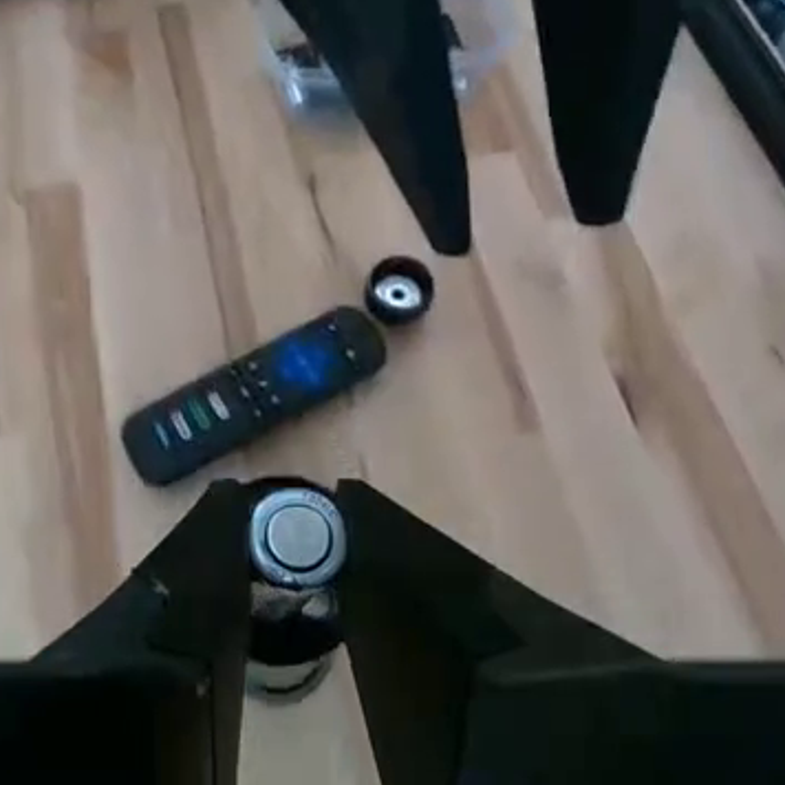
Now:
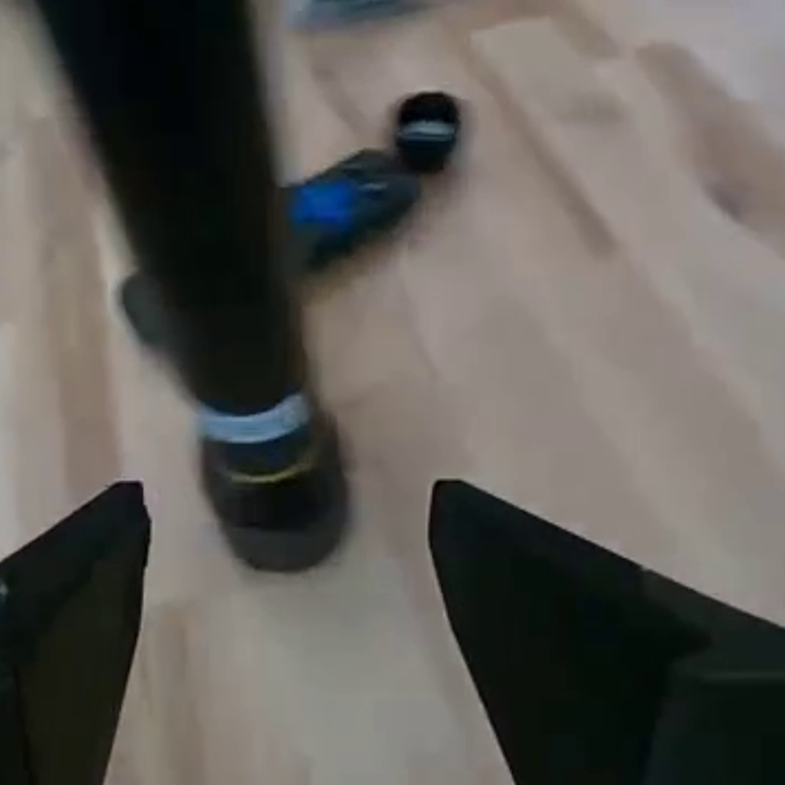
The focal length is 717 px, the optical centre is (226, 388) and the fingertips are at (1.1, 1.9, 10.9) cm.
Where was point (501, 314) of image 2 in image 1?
[438, 483]
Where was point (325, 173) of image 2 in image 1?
[307, 325]
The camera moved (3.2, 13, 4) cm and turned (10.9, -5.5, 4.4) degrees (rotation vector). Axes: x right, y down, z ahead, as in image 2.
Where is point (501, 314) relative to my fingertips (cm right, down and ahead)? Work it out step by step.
In image 1: (438, 483)
Lens distortion: small
Corrected for the turn = (438, 483) rotated by (-10.9, 5.5, -4.4) degrees = (539, 612)
Parallax in y = 612 - 314 = 298 px
Pixels from centre = 612 - 388 = 224 px
Depth = (focal length * move down - pixels from centre * move ahead) / parallax = (717 * 13 - 224 * 4) / 298 = (9321 - 896) / 298 = 8425 / 298 = 28.3 cm
Right of the camera = (x - centre x) * depth / focal length = (501 - 226) * 28.3 / 717 = 10.9 cm
Down from the camera = (y - centre y) * depth / focal length = (314 - 388) * 28.3 / 717 = -2.9 cm
From the fingertips = (right, down, depth) - fingertips = (10.9, -2.9, 28.3) - (1.1, 1.9, 10.9) = (9.8, -4.8, 17.4) cm
If I closed now, would that point be between the fingertips? no
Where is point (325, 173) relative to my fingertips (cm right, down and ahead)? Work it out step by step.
In image 1: (307, 325)
Lens distortion: small
Corrected for the turn = (307, 325) rotated by (-10.9, 5.5, -4.4) degrees = (378, 453)
Parallax in y = 453 - 173 = 280 px
Pixels from centre = 453 - 388 = 65 px
Depth = (focal length * move down - pixels from centre * move ahead) / parallax = (717 * 13 - 65 * 4) / 280 = (9321 - 260) / 280 = 9061 / 280 = 32.4 cm
Right of the camera = (x - centre x) * depth / focal length = (325 - 226) * 32.4 / 717 = 4.5 cm
Down from the camera = (y - centre y) * depth / focal length = (173 - 388) * 32.4 / 717 = -9.7 cm
From the fingertips = (right, down, depth) - fingertips = (4.5, -9.7, 32.4) - (1.1, 1.9, 10.9) = (3.4, -11.6, 21.5) cm
If I closed now, would that point be between the fingertips? no
